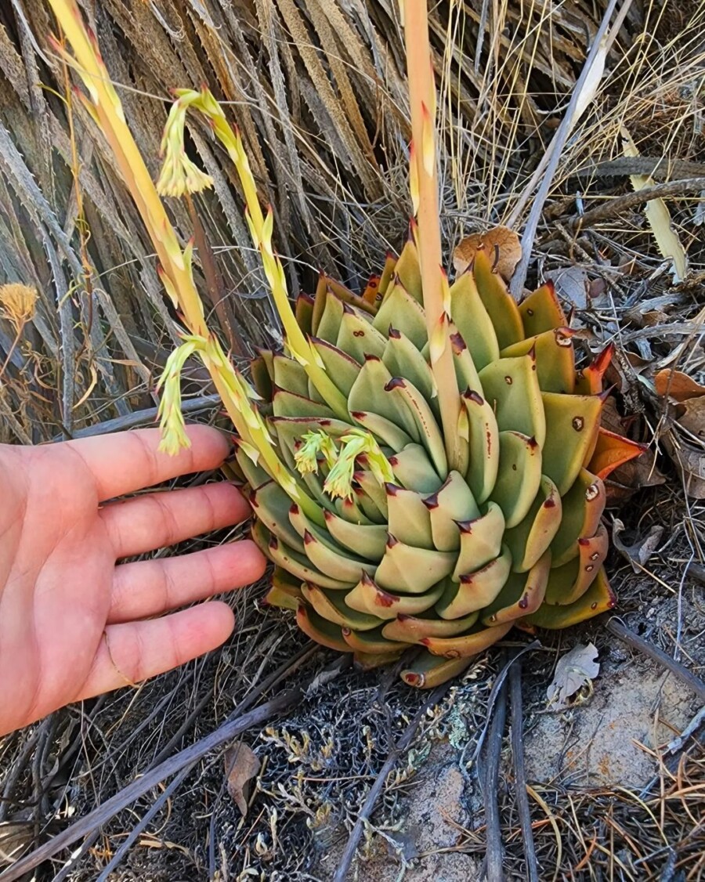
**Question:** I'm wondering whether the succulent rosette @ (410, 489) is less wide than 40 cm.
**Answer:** yes

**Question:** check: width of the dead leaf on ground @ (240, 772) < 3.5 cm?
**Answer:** yes

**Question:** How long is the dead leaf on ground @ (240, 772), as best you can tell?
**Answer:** 3.9 cm

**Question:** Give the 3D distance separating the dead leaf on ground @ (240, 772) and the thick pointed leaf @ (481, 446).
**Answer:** 21.3 cm

